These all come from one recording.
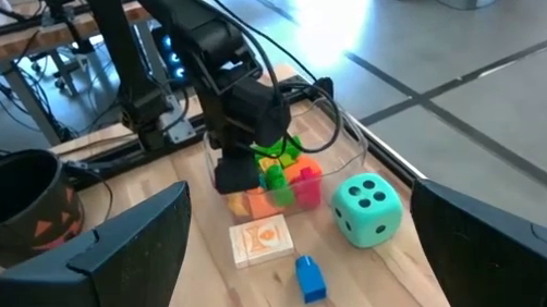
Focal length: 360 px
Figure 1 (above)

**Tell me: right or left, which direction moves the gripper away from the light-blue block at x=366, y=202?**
Left.

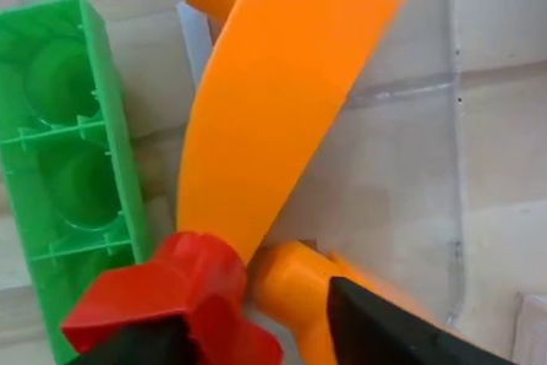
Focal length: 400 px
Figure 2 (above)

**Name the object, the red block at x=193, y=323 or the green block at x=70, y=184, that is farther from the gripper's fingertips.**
The green block.

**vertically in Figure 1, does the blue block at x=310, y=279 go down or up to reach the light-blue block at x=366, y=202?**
Up.

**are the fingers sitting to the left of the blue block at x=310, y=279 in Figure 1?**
Yes.

